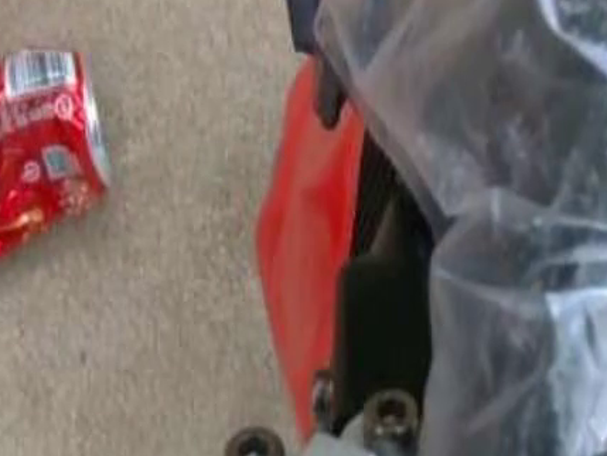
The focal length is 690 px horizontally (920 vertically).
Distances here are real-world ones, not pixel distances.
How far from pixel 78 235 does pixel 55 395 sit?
0.211 ft

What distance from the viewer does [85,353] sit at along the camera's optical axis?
14.97 inches

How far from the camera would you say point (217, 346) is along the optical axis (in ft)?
1.317

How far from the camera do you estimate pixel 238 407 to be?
1.324 ft

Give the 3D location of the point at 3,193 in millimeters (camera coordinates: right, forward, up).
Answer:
(-143, 344, 12)

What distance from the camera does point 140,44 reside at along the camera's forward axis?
39.6cm

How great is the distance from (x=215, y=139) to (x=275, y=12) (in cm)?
6.9

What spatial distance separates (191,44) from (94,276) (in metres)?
0.112

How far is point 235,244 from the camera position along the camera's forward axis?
0.407m

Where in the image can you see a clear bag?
[563,88]

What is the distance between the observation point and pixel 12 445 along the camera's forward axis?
0.368m

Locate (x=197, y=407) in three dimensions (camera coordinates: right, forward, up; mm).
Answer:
(-59, 397, -76)

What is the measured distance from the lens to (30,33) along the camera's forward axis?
380 millimetres

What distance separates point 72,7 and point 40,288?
114 mm

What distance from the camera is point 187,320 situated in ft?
1.303
